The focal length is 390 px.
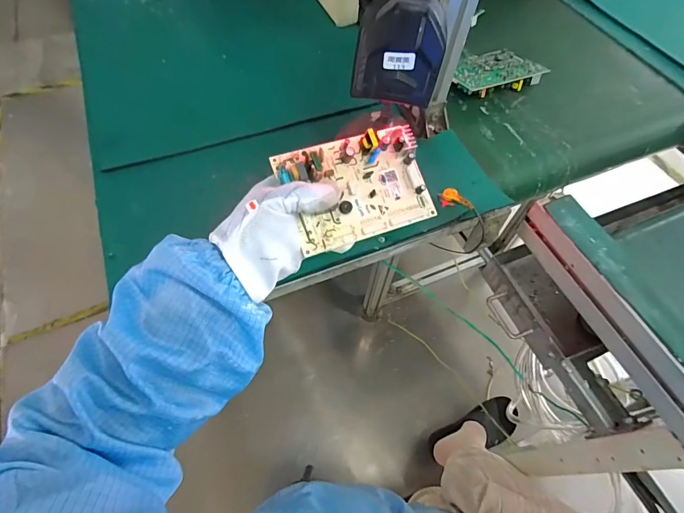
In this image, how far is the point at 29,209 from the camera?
1.314 m

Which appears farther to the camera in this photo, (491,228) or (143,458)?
(491,228)

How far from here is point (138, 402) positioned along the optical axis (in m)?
0.286

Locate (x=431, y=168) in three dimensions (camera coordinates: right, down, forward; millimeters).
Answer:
(115, -113, 496)

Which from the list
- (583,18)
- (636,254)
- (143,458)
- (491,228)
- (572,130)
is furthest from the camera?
(583,18)

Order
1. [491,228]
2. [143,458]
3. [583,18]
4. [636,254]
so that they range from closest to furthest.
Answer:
[143,458] → [636,254] → [491,228] → [583,18]

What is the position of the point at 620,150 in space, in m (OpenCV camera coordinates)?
(0.398, -0.152, 0.552)

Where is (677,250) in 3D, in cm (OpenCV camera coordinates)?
(35.7, -0.6, 41.2)

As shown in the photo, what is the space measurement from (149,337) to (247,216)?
0.390ft

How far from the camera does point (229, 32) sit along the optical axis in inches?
25.33

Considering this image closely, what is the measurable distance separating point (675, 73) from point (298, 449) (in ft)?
3.603

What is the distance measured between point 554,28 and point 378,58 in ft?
1.829

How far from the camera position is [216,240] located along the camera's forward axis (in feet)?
1.015

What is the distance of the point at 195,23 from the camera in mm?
641

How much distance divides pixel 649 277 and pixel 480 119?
0.970 ft

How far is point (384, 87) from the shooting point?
1.087ft

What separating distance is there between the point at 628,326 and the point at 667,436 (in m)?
0.116

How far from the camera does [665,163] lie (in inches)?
57.19

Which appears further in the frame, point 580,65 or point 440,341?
point 440,341

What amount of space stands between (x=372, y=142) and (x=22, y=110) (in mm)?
1780

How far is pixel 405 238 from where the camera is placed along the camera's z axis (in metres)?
0.435

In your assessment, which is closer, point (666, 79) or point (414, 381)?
point (666, 79)

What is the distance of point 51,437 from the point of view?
10.32 inches
